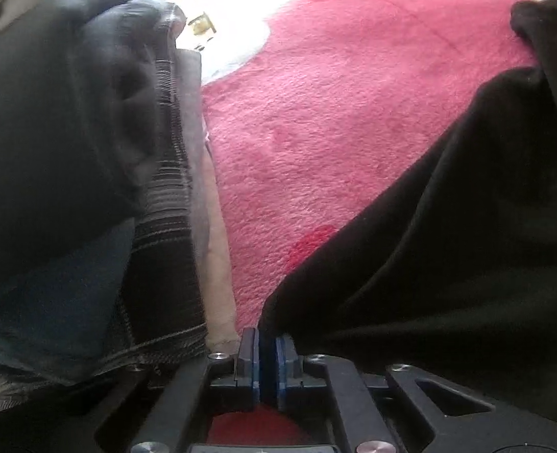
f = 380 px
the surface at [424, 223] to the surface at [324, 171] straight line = 81mm.
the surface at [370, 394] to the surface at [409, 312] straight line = 62mm.
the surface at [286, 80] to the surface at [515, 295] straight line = 207mm.
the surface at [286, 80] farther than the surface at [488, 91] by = 119mm.
